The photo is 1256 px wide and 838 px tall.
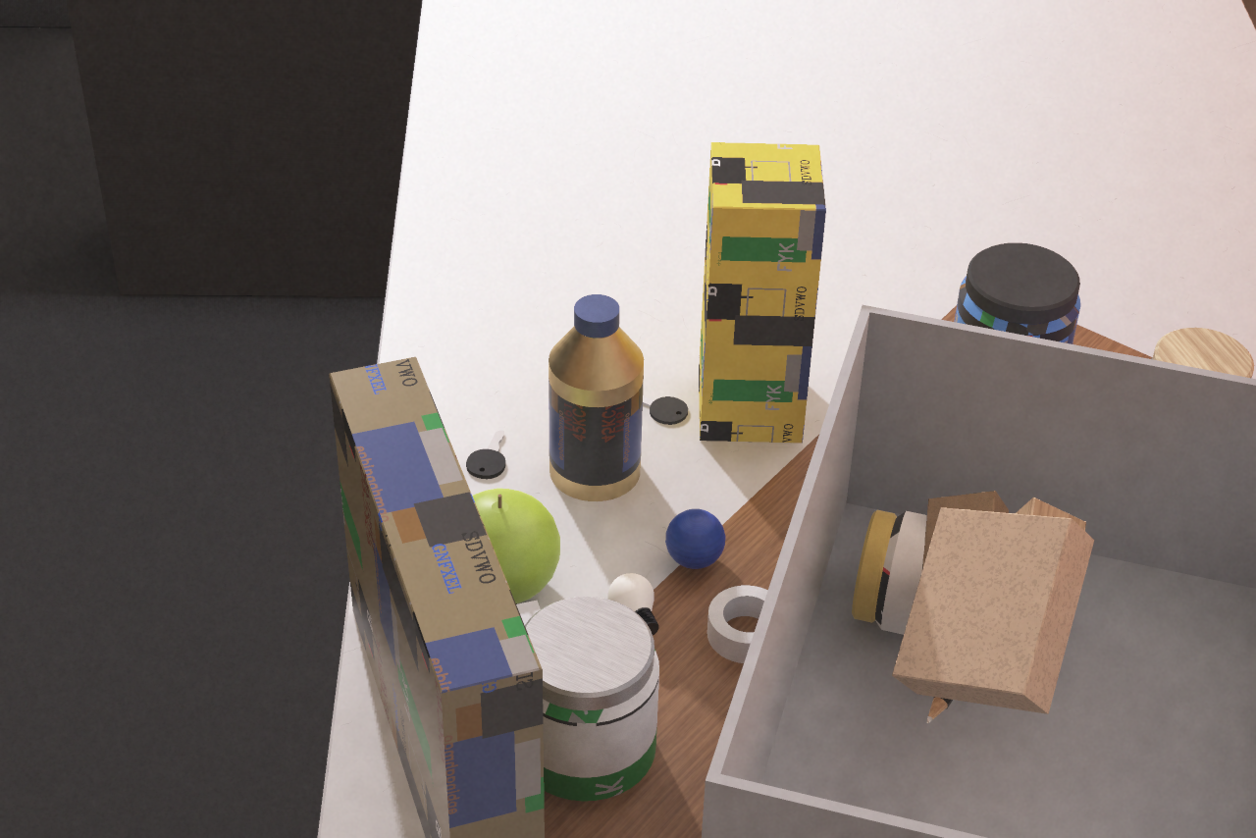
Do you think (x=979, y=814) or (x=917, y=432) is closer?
(x=979, y=814)

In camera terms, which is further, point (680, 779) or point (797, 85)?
point (797, 85)

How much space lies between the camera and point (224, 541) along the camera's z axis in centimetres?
232.1

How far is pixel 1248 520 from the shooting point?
131.2 centimetres

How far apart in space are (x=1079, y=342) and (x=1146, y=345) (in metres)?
0.051

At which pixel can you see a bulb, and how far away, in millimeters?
(635, 597), 1298 millimeters

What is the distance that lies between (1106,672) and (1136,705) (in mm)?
30

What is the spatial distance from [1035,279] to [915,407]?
0.143 metres

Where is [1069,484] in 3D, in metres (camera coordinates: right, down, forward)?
(0.289, 0.043, 1.335)

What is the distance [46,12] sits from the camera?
3.138 metres

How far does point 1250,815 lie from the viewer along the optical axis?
1.205m

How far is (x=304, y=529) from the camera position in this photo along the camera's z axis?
233.8cm

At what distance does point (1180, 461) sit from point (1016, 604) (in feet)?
0.748

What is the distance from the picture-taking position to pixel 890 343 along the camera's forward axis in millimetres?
1302

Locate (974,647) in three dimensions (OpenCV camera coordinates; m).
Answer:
(0.193, 0.127, 1.135)

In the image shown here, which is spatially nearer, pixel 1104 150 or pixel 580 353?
pixel 580 353

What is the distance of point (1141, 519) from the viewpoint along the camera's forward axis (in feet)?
4.385

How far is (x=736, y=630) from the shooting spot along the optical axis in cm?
128.7
